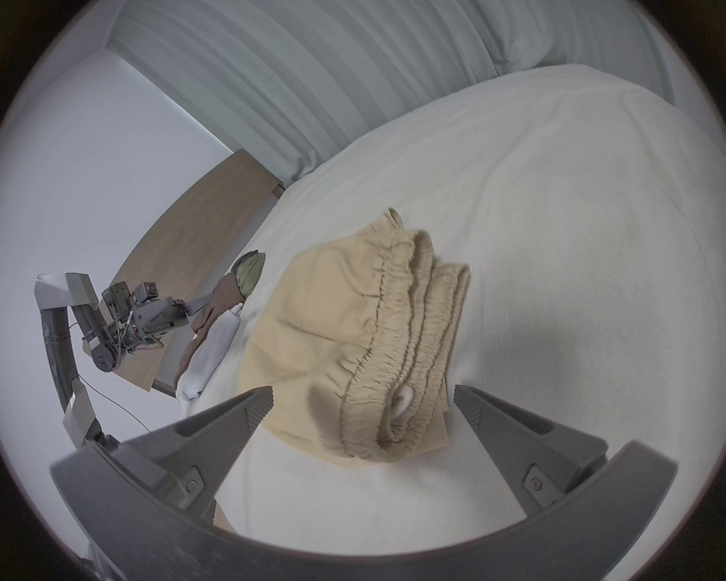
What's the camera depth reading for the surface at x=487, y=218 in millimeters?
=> 159
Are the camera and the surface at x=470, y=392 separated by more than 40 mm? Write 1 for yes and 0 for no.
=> 1
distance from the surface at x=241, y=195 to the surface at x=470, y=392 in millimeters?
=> 1427
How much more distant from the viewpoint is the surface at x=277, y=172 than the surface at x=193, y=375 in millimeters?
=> 795
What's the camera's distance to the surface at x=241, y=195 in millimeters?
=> 1050
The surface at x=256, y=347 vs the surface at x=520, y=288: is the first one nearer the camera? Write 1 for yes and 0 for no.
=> 0
